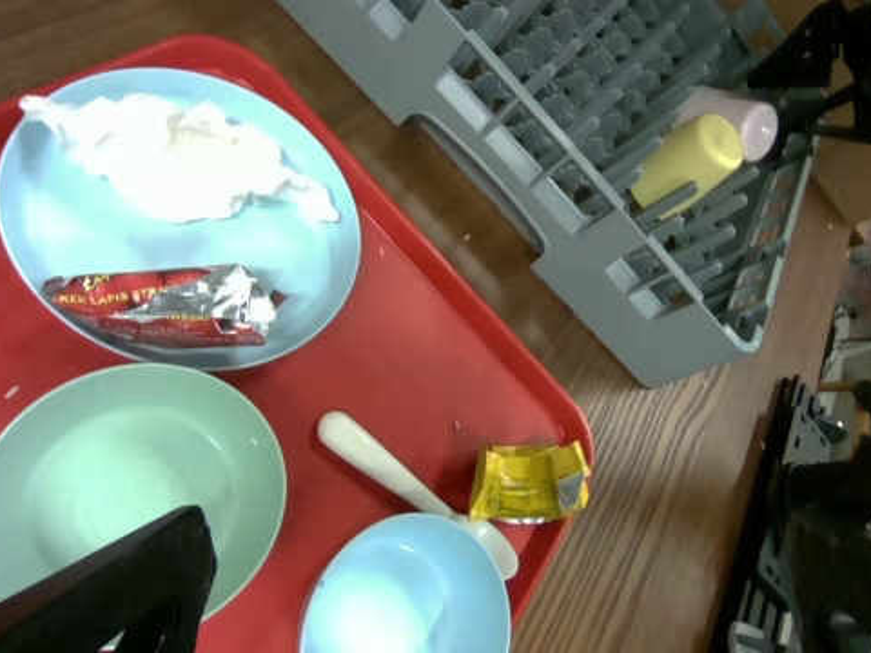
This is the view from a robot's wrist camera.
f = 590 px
If the photo were rotated 90 degrees clockwise, would the yellow wrapper seen at (528, 488) appear below or above the tissue?
=> Below
To slide the tissue until it touches the yellow wrapper seen at (528, 488), which way, left or right, must the tissue be pushed as seen in the image?
=> Right
